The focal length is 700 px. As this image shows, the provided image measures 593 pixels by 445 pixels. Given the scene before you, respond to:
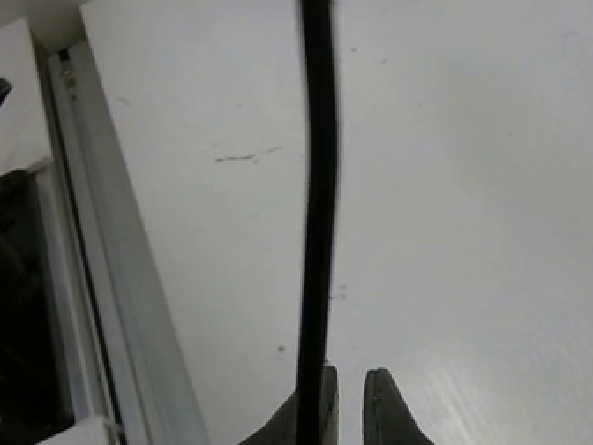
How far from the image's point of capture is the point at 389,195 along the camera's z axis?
0.365 m

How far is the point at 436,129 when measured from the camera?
1.266 ft

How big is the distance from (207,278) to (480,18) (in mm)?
236

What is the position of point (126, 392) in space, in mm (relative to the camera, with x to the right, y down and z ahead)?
(-83, 83, 342)

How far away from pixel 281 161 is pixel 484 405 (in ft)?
0.635

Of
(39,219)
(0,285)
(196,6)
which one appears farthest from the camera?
(196,6)

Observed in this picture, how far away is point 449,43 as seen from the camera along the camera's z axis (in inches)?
17.01

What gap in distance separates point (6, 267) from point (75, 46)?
27.8 centimetres

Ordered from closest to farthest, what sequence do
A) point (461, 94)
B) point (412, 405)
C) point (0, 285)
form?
point (412, 405) < point (0, 285) < point (461, 94)

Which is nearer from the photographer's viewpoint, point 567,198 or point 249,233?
point 567,198

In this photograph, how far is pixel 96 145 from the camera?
1.607ft

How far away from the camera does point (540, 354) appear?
27.9 centimetres

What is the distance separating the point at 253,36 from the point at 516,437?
0.340 metres

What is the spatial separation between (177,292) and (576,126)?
0.740ft

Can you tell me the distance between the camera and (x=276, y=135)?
0.425 m

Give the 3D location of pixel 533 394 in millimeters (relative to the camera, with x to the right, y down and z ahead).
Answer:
(96, 70, 269)

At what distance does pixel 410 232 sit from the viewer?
0.344m

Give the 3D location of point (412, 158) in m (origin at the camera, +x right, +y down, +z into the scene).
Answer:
(0.063, -0.035, 0.378)

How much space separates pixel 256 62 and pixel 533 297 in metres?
0.262

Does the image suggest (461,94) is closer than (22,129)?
Yes

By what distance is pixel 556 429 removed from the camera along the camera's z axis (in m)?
0.256

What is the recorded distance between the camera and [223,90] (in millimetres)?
470

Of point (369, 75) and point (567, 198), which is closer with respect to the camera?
point (567, 198)
